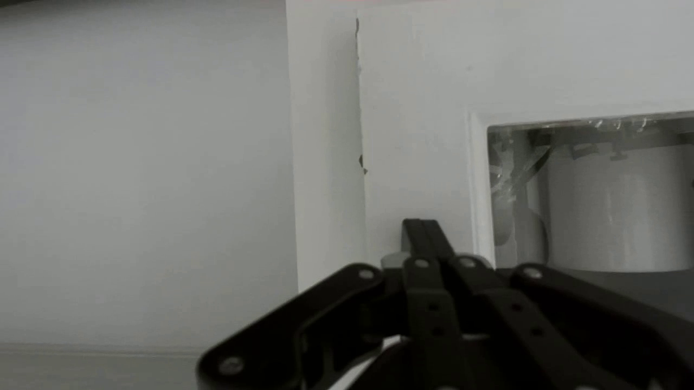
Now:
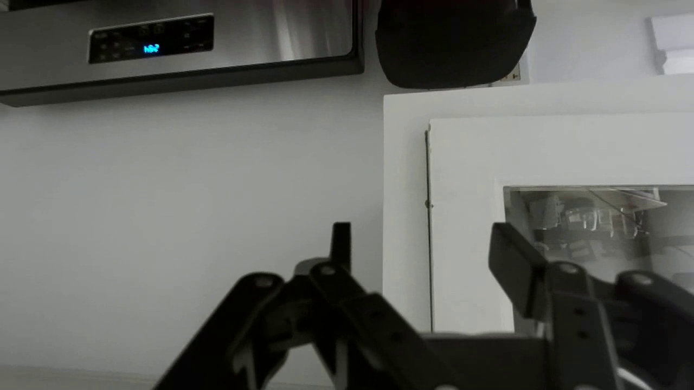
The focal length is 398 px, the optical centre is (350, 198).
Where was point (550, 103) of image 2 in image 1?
out of view
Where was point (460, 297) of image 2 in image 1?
hidden
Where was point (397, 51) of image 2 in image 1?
out of view
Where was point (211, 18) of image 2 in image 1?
out of view
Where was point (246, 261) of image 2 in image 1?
[186, 212]
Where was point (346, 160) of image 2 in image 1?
[294, 75]
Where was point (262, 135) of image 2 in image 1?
[183, 49]
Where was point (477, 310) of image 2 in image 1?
hidden
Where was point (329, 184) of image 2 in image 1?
[275, 109]
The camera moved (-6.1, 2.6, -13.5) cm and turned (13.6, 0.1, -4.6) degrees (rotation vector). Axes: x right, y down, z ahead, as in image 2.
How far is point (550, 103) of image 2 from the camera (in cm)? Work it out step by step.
Match in image 1: out of view, so can't triangulate
Depth ≈ 34.2 cm
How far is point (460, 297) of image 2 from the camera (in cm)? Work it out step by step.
Match in image 1: hidden, so can't triangulate
Depth ≈ 31.1 cm
